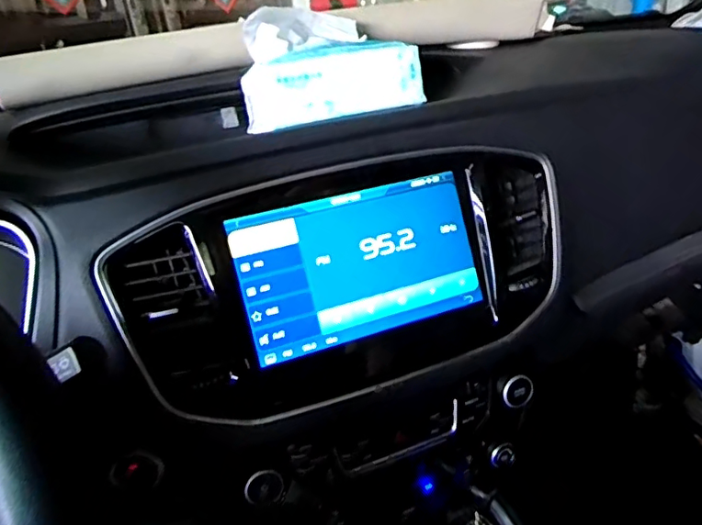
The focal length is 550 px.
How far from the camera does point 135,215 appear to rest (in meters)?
0.399

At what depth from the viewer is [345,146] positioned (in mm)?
437

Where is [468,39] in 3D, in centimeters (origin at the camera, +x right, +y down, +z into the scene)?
(13.3, -25.4, 62.1)

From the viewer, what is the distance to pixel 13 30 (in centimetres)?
204.3

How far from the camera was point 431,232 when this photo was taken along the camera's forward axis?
1.498 ft

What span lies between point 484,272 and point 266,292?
7.26 inches

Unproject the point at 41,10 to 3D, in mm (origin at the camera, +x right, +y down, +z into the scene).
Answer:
(-1195, -975, 2113)

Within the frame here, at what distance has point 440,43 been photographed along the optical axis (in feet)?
2.037

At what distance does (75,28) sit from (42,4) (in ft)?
0.461

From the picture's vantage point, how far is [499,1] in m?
0.612

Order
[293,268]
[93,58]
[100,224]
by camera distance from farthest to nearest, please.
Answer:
[93,58] → [293,268] → [100,224]

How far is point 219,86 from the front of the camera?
1.633 feet

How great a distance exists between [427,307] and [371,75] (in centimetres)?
19.4

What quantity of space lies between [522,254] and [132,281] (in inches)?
13.10

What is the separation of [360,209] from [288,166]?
0.069 m

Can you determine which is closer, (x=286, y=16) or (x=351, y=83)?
(x=351, y=83)

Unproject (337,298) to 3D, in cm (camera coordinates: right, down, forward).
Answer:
(-1.1, 2.9, 43.5)

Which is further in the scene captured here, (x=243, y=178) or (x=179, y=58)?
(x=179, y=58)

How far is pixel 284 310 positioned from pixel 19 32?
2211 millimetres

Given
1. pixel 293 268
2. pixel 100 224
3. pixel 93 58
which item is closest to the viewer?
pixel 100 224

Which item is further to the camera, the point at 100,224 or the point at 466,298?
the point at 466,298

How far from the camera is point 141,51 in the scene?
19.24 inches

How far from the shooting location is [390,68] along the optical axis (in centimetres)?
44.5
